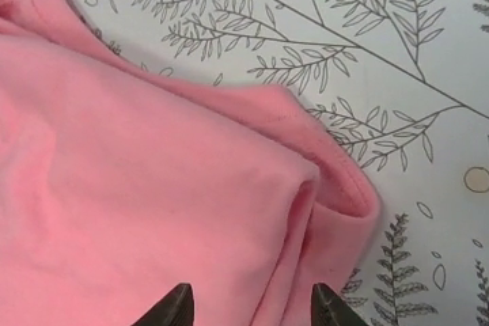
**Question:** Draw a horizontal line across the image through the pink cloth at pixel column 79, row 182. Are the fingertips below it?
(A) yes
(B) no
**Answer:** (A)

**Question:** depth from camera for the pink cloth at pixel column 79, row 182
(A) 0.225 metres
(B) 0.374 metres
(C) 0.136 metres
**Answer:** (A)

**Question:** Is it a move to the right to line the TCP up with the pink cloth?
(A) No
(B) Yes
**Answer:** (A)

